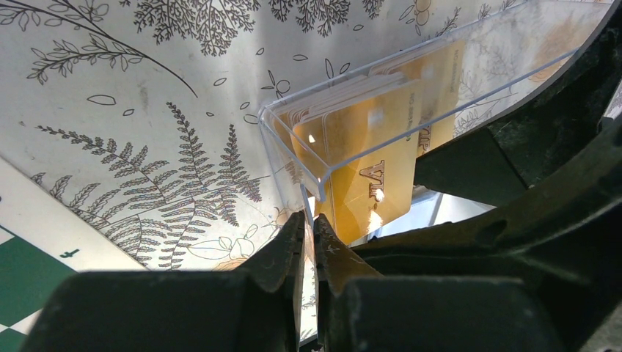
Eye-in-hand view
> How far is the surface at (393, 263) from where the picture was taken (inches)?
I'd estimate 4.3 inches.
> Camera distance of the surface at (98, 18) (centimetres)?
Somewhere near 10.2 centimetres.
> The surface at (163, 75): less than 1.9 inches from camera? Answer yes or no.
no
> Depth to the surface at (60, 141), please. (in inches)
Estimated at 4.5 inches.
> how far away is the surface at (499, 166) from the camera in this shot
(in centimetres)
Approximately 16.0 centimetres.
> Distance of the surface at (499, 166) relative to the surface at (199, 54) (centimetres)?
Roughly 15.1 centimetres in a straight line.
